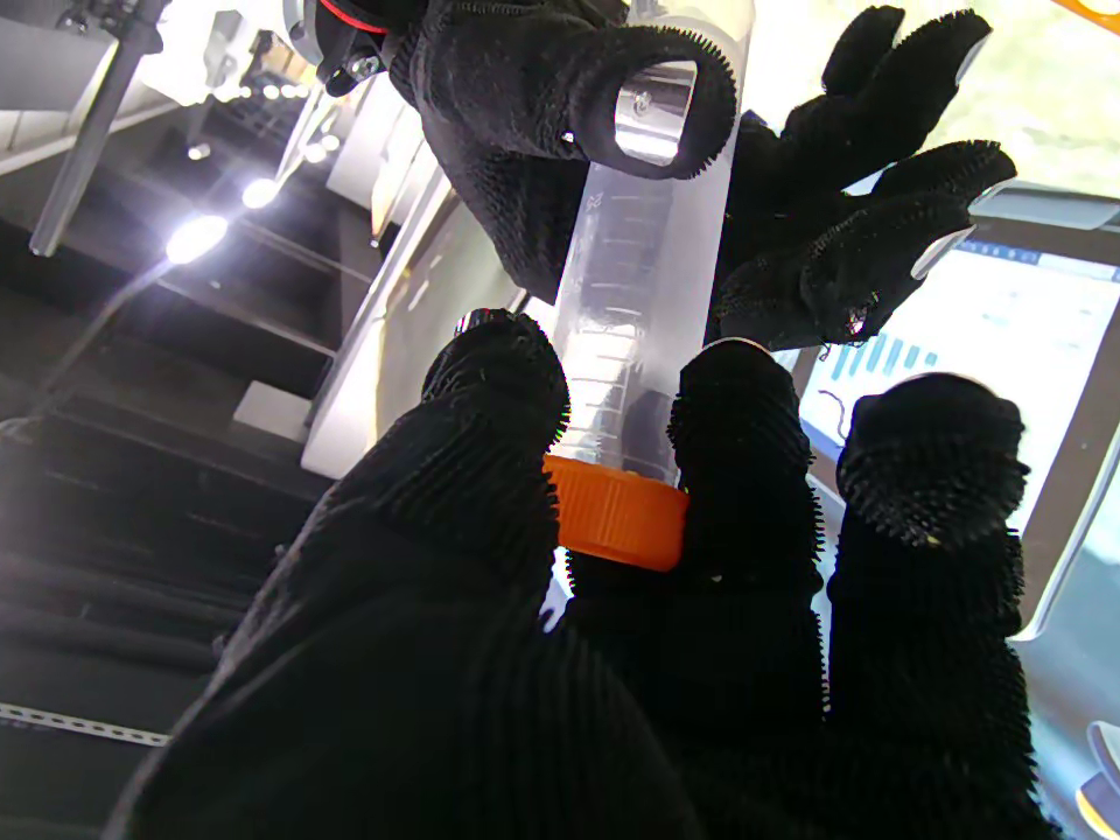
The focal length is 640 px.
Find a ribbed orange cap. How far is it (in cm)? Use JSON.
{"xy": [620, 505], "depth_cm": 11.0}
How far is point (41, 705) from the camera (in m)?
1.83
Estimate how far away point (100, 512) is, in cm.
262.5
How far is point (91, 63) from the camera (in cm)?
108.5
